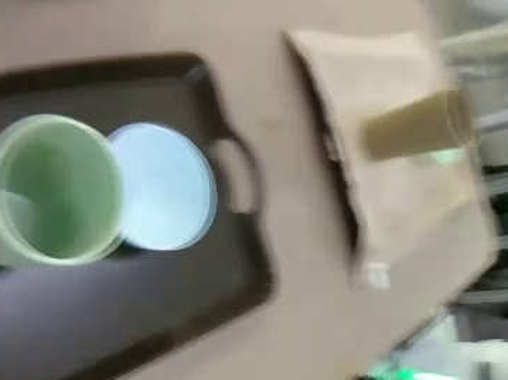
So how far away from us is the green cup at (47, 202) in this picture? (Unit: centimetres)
38.1 cm
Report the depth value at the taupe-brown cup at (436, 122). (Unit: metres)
0.649 m
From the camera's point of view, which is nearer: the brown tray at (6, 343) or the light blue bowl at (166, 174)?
the brown tray
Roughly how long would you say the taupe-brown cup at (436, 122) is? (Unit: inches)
6.3 in
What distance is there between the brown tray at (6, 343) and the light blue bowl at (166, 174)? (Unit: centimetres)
20.7 cm
